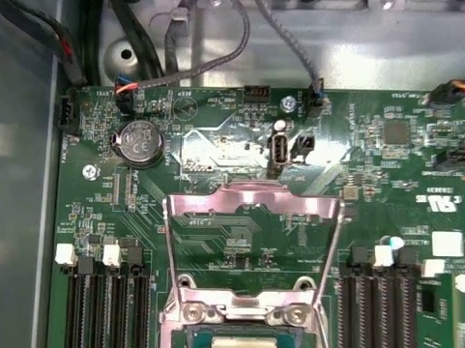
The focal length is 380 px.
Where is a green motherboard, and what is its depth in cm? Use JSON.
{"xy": [425, 302], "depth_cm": 16.2}
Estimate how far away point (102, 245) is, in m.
0.180
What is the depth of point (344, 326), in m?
0.171
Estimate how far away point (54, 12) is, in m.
0.179
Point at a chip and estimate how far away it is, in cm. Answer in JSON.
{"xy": [395, 129], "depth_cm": 18.4}
